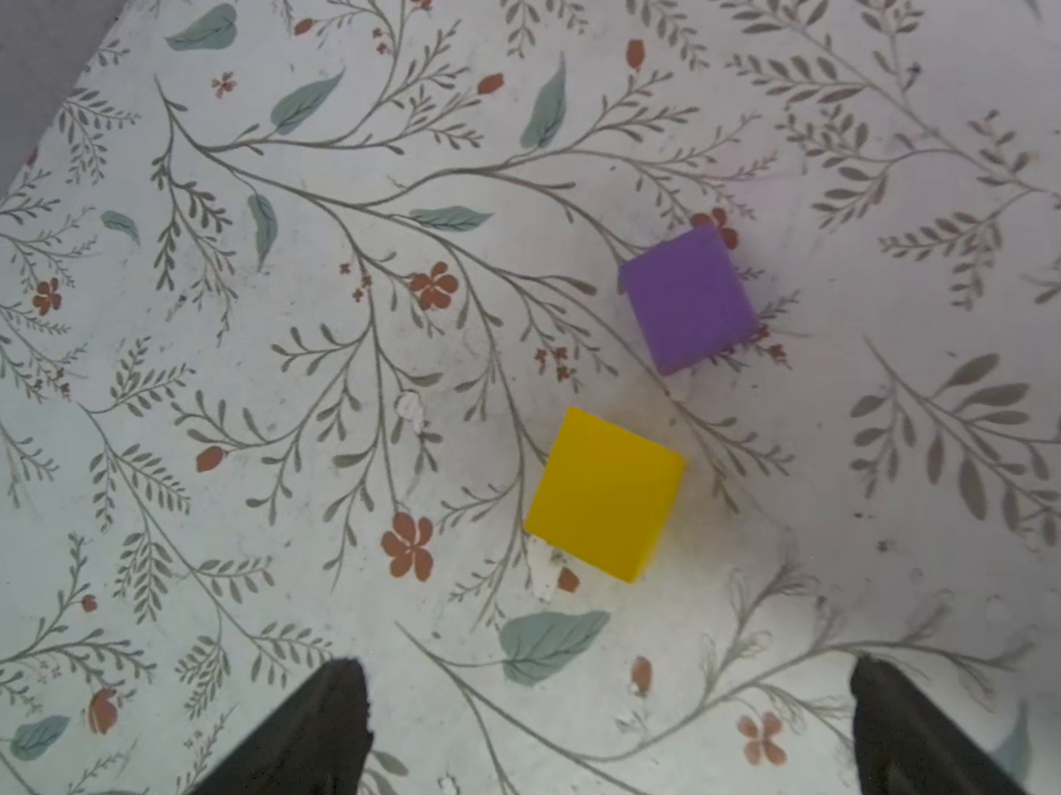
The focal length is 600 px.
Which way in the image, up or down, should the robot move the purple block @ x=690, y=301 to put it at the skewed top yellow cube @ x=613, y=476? down
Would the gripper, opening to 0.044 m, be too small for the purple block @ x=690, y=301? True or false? False.
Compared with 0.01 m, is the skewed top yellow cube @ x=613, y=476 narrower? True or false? False.
